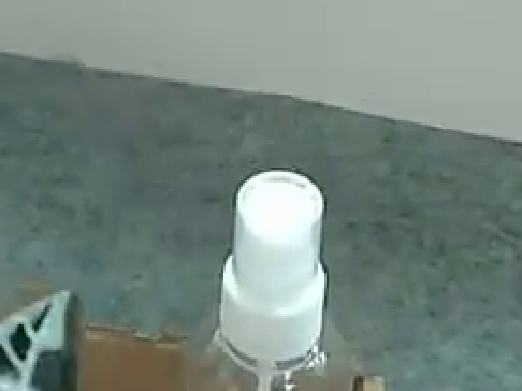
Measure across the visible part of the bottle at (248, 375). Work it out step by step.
Physical size: about 4.1 cm
Edge pixels: (185, 375), (353, 375)
Size in pixels = 353 - 185 = 168 px
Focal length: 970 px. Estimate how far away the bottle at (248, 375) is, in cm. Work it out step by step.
Depth = focal length * physical size / size in pixels = 970 * 4.1 / 168 = 23.7 cm
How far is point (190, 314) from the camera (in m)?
0.34
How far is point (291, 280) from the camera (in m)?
0.20
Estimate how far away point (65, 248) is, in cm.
36.9
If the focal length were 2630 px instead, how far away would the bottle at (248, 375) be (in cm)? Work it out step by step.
Depth = focal length * physical size / size in pixels = 2630 * 4.1 / 168 = 64.2 cm
